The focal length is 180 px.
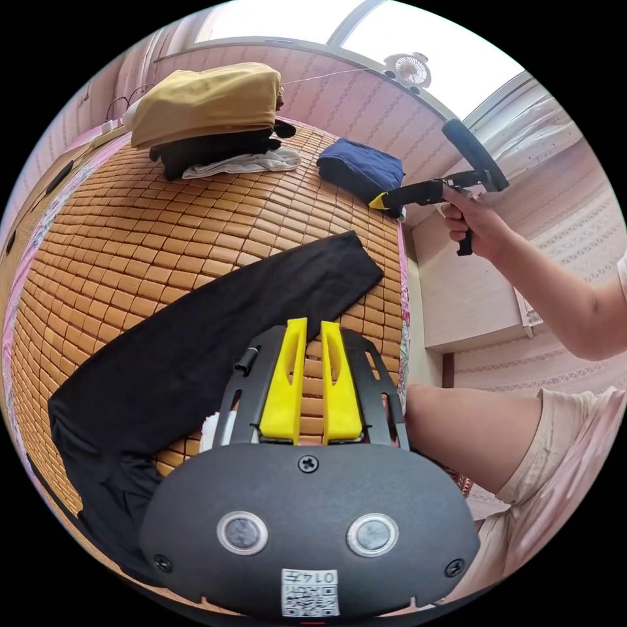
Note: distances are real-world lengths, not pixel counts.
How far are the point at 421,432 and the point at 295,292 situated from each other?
0.933 feet

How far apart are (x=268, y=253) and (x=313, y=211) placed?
12.2 cm

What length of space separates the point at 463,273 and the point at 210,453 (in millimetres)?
1189

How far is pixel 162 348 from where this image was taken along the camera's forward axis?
0.152m

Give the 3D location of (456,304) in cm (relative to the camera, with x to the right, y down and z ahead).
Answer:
(77.6, -9.0, 84.1)

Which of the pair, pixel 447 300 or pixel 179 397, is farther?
pixel 447 300

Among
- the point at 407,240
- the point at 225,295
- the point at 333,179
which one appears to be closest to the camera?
the point at 225,295

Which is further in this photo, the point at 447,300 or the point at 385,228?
the point at 447,300

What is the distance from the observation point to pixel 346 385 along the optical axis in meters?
0.078

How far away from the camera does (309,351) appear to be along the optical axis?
22.1 centimetres

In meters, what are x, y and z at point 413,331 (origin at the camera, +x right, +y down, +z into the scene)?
(0.577, 0.065, 0.992)

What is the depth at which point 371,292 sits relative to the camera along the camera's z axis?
10.93 inches

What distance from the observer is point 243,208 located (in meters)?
0.238

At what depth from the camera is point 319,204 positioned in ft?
0.957

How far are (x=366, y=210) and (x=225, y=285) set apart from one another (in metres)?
0.312

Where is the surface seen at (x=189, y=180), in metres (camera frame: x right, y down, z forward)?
(-0.217, -0.242, 0.217)

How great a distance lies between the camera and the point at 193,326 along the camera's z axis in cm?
17.2

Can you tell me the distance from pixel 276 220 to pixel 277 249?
0.182ft

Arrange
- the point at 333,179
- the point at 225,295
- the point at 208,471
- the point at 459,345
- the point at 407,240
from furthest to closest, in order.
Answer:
the point at 407,240 → the point at 459,345 → the point at 333,179 → the point at 225,295 → the point at 208,471

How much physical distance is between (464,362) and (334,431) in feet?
3.894

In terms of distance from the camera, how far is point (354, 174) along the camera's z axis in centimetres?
29.5

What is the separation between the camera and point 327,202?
0.300 meters
